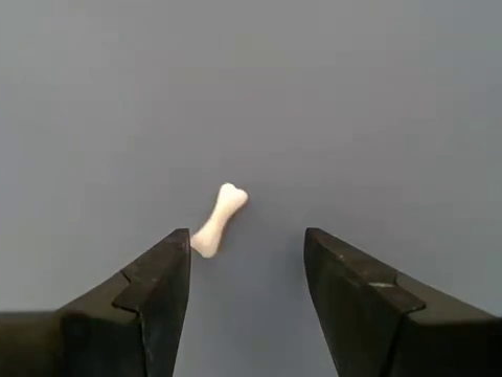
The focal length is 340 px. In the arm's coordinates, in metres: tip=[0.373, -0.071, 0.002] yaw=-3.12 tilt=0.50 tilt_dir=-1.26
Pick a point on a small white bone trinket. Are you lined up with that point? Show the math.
Small white bone trinket: pixel (219, 221)
Spot straight below the gripper: (251, 242)
Error right in the picture ≈ -0.011 m
Error up in the picture ≈ 0.007 m
Picture right, in the arm's axes = (cos(yaw), sin(yaw)) = (cos(-3.12), sin(-3.12)) = (-1.000, -0.022)
Picture up, in the arm's axes = (-sin(yaw), cos(yaw)) = (0.022, -1.000)
Move = error right × picture right + error up × picture up = -0.011 × (-1.000, -0.022) + 0.007 × (0.022, -1.000) = (0.011, -0.007) m
Goal = tip + move = (0.373, -0.071) + (0.011, -0.007) = (0.384, -0.078) m
Distance to move = √(0.011² + (-0.007)²) = 0.013 m
Lined up (within 0.02 m)? 0.013 < 0.02, so yes
